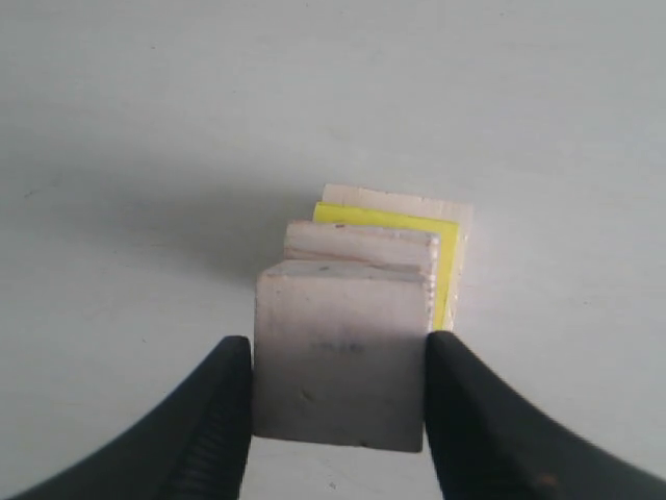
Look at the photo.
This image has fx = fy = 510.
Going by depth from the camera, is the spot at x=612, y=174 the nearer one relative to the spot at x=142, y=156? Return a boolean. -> true
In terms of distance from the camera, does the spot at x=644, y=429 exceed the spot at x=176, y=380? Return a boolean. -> false
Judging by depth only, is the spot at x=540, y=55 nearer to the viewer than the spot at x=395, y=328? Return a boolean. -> false
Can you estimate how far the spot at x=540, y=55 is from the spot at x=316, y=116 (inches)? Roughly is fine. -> approx. 6 in
